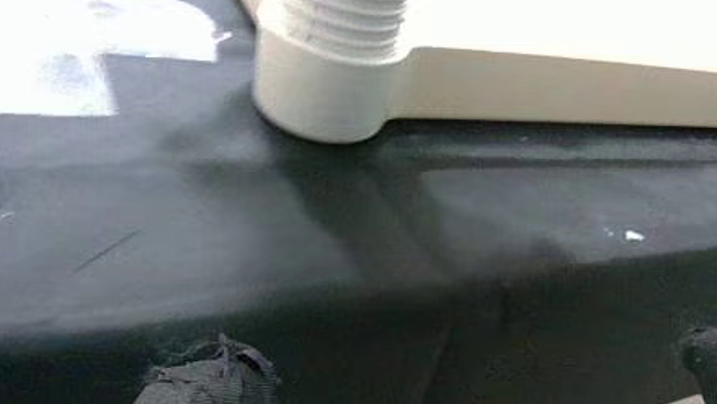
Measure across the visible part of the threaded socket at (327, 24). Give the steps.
Actual size ~ 5.1 cm
Edges: (256, 21), (401, 28)
Size in pixels = sqrt((401 - 256)**2 + (28 - 21)**2) = 145 px
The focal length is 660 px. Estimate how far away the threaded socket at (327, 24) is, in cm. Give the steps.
Distance from the camera = focal length * actual size / size in pixels = 660 * 5.1 / 145 = 23.2 cm
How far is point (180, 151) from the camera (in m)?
0.21
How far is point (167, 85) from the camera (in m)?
0.23
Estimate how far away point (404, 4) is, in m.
0.23
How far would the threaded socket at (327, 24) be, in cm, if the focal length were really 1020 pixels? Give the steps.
Distance from the camera = focal length * actual size / size in pixels = 1020 * 5.1 / 145 = 35.9 cm
